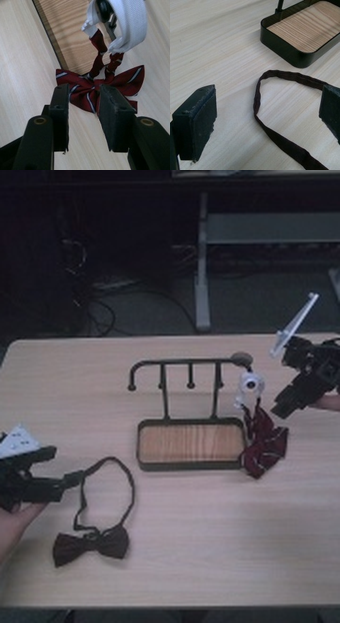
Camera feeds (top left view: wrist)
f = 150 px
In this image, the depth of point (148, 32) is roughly 28.0 cm.
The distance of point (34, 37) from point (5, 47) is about 5.6 cm.
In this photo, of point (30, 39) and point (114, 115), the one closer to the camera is point (114, 115).
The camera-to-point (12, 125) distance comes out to 26.0 cm.
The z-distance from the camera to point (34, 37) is 27.1 cm.
